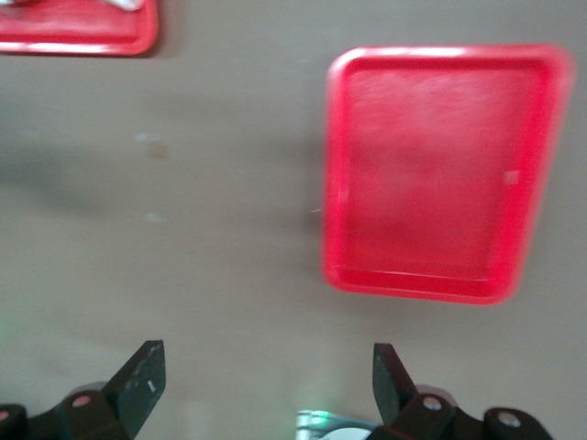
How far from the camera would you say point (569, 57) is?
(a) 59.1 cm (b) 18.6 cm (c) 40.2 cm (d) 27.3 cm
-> c
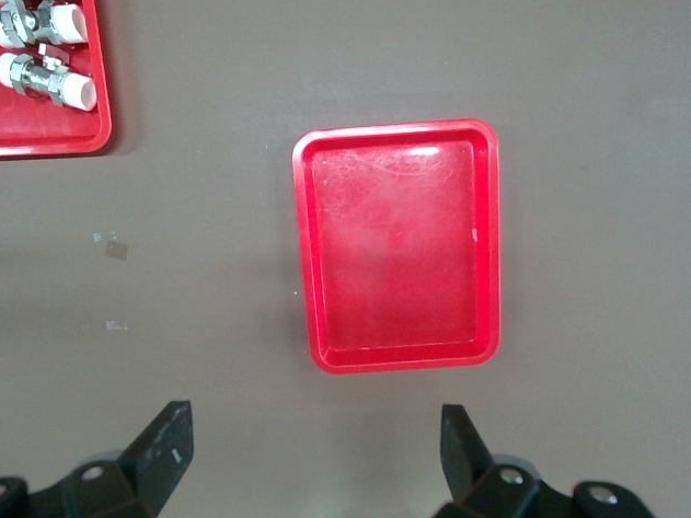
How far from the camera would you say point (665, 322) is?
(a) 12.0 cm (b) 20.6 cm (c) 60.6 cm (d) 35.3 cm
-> c
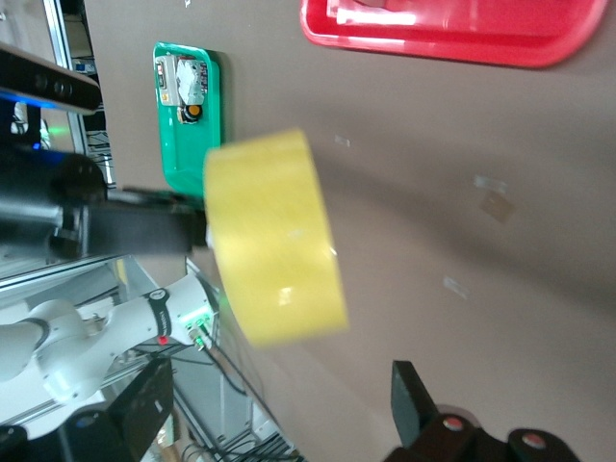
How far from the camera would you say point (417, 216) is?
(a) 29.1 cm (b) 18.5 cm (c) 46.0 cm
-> c
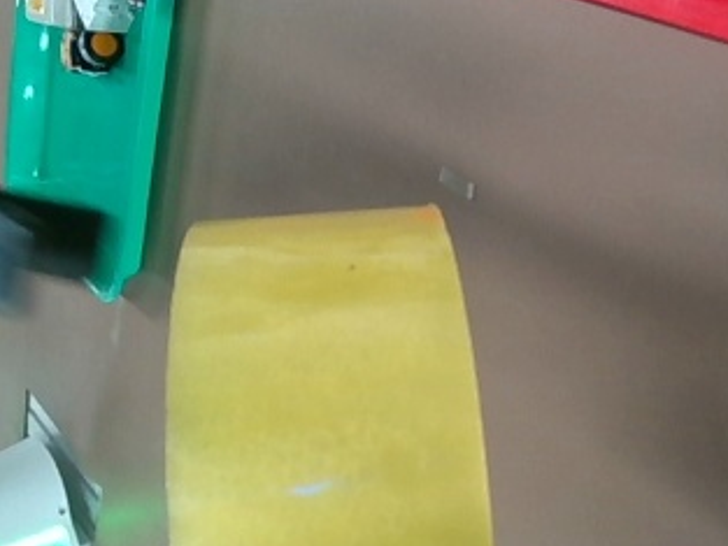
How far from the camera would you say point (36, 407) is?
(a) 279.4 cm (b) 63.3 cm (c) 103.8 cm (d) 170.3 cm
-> c
